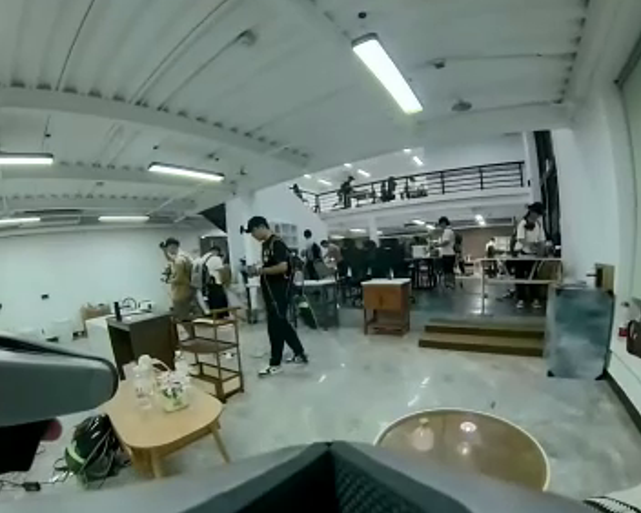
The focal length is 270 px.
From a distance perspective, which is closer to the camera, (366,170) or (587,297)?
(587,297)

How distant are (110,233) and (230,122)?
12.138 feet

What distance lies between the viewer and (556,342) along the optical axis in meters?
1.792

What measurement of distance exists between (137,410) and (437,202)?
524.9cm

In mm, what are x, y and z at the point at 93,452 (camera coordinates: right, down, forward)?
(-1269, 1001, 1027)

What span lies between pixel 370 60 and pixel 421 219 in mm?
3847

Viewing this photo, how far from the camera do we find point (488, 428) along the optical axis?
84.0 cm

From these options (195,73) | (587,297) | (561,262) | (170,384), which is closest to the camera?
(170,384)

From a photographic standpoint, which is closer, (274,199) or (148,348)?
(148,348)

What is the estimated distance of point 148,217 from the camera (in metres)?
5.286

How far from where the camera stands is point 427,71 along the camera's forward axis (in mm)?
2335

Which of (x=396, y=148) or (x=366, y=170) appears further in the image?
(x=366, y=170)

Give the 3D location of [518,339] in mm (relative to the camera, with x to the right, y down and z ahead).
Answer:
(2215, 863, 2560)

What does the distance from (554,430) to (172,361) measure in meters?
3.070

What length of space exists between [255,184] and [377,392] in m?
4.219

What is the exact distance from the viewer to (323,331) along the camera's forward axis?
159.44 inches

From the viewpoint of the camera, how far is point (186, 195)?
5249 mm

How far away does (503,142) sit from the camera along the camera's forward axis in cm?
434.2

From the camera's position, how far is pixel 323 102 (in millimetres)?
2907

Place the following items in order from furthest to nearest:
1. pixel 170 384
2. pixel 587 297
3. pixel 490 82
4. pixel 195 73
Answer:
pixel 490 82 > pixel 195 73 > pixel 587 297 > pixel 170 384

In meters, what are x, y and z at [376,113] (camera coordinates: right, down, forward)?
(0.642, -1.729, 3.168)

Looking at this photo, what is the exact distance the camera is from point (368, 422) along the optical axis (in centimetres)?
159.8

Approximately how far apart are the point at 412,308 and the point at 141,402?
3.638 meters
